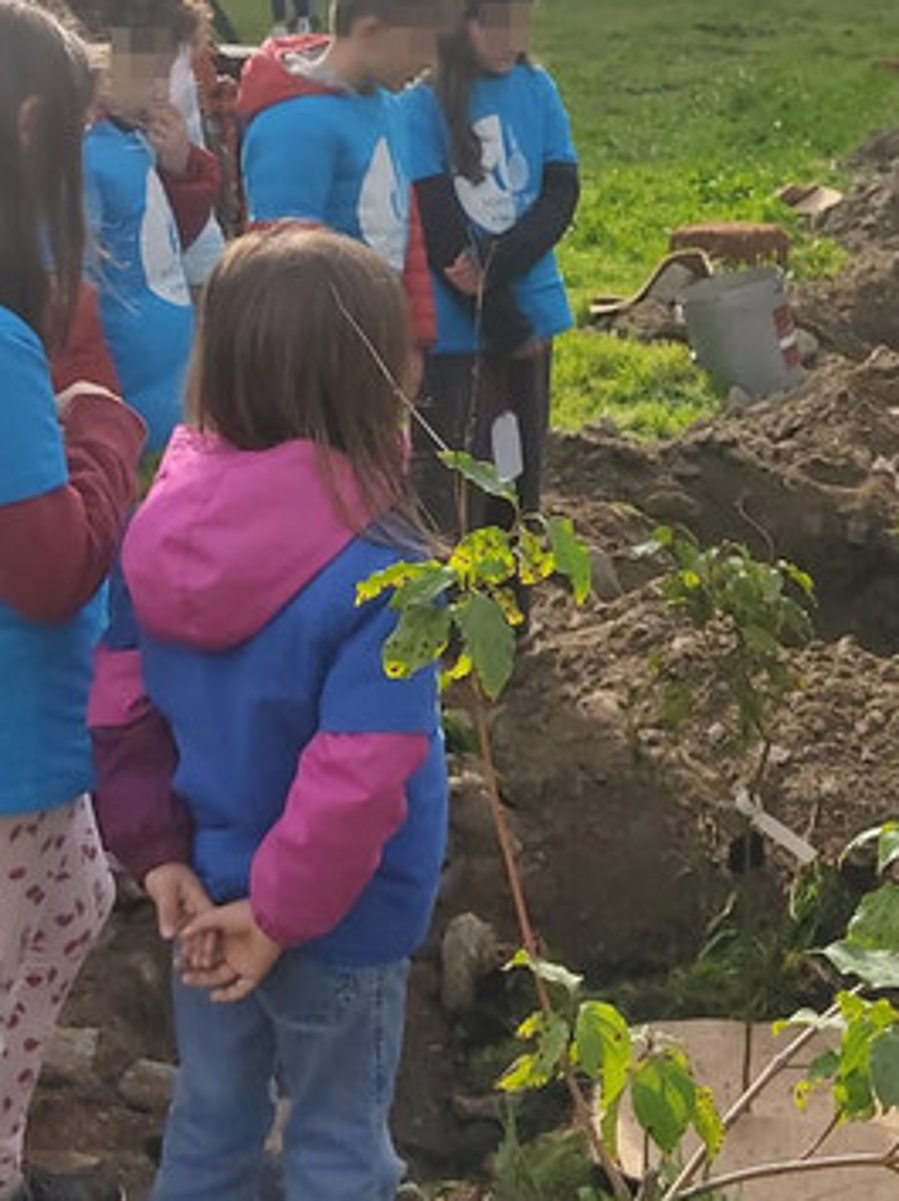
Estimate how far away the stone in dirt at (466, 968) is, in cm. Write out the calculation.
Opposite edges: (467, 911), (467, 1011)
True span ≈ 16.6 cm
Apparent span = 1011 - 911 = 100 px
Focal length ≈ 2390 px
Distance from the camera = focal length · true span / apparent span = 2390 · 16.6 / 100 = 396.7 cm
